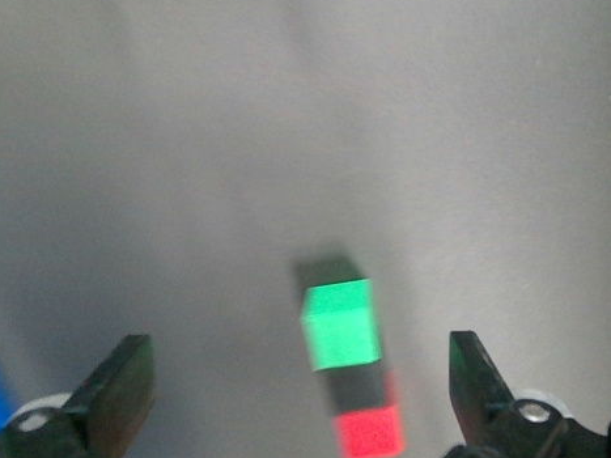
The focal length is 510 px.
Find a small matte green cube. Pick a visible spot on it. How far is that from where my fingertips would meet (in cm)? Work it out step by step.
Where the fingertips would meet: at (303, 366), depth ≈ 16.4 cm
Small matte green cube: at (338, 316), depth ≈ 28.0 cm
Forward = object depth − fingertip depth = 28.0 − 16.4 = 11.6 cm
Right of the fingertips ≈ 1.2 cm
Down from the fingertips ≈ 1.6 cm
Straight-line distance = √(forward² + right² + down²) = √(11.6² + 1.2² + 1.6²) = 11.8 cm
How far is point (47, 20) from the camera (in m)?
0.274
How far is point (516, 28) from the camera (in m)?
0.268
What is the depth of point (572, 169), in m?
0.290
